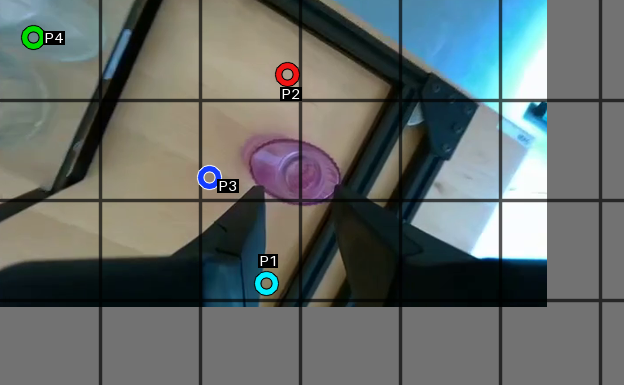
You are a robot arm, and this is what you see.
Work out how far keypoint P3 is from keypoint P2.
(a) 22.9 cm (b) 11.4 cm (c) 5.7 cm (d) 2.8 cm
b
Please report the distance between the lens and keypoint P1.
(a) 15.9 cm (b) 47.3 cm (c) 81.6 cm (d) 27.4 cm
d
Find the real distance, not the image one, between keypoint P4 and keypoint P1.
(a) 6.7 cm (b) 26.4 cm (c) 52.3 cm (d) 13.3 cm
b
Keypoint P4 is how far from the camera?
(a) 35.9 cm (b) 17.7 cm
b
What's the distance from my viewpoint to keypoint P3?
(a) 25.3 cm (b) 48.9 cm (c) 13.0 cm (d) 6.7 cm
a
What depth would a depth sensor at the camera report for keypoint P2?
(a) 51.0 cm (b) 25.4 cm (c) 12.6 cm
b
